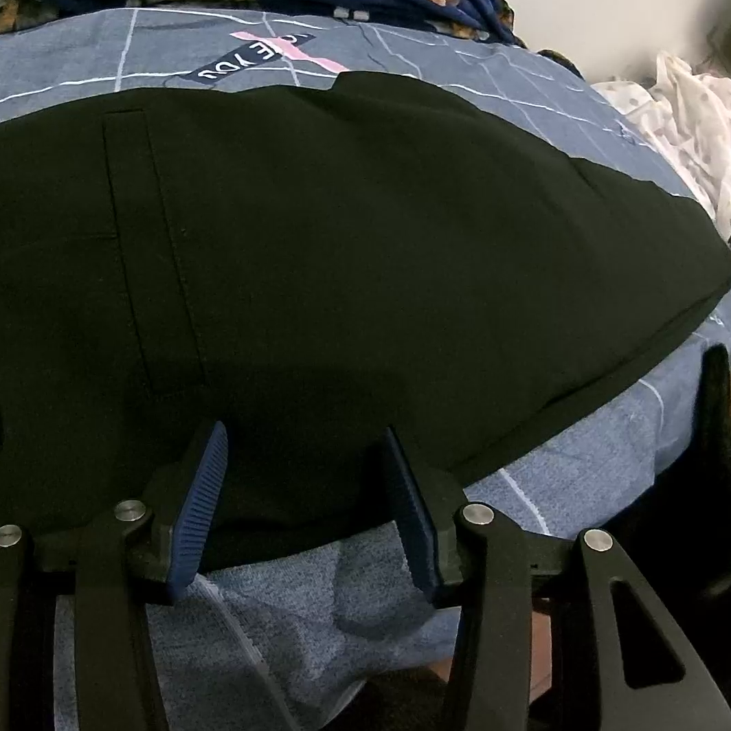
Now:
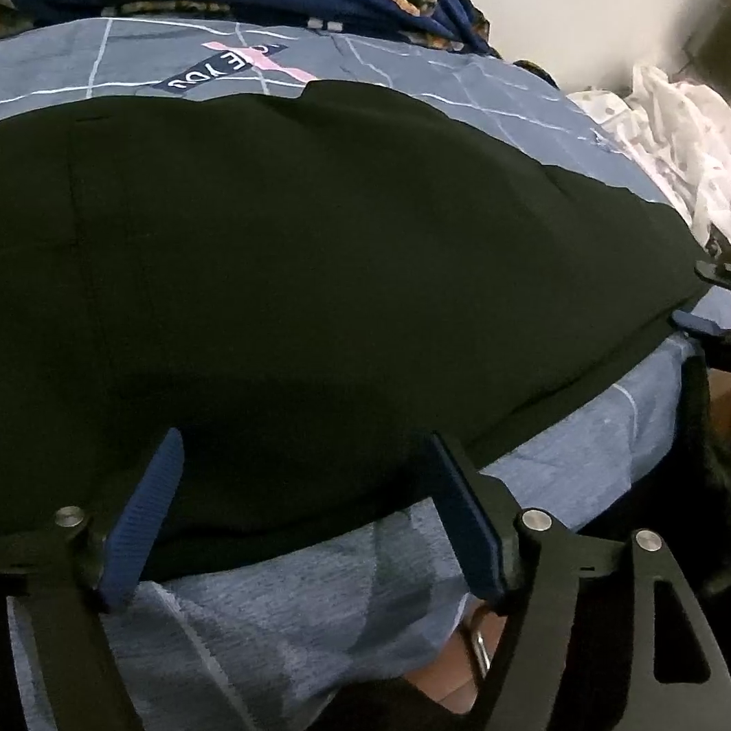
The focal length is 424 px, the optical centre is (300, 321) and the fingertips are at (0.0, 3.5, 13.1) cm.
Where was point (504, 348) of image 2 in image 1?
[535, 343]
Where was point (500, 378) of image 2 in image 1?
[528, 373]
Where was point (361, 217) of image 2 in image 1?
[397, 212]
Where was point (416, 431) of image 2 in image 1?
[448, 425]
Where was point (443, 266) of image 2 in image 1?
[477, 262]
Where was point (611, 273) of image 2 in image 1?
[638, 268]
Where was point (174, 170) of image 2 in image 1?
[212, 165]
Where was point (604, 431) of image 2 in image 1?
[630, 427]
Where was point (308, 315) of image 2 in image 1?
[347, 310]
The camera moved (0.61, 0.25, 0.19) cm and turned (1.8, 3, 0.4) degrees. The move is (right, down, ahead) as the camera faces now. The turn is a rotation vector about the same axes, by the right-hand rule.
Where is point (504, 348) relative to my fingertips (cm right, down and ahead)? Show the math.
Same point in image 1: (535, 343)
Lens distortion: too large to triangulate
Estimated depth ~ 16.5 cm
Right of the camera ~ 8.7 cm
Down from the camera ~ 1.1 cm
Offset = (right, down, depth) - fingertips = (8.7, 1.1, 16.5) - (0.0, 3.5, 13.1) = (8.7, -2.4, 3.4) cm
Is that point where the fingertips would close? no
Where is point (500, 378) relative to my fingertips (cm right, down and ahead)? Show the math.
Same point in image 1: (528, 373)
Lens distortion: too large to triangulate
Estimated depth ~ 15.7 cm
Right of the camera ~ 8.1 cm
Down from the camera ~ 2.3 cm
Offset = (right, down, depth) - fingertips = (8.1, 2.3, 15.7) - (0.0, 3.5, 13.1) = (8.1, -1.2, 2.6) cm
Is that point where the fingertips would close? no
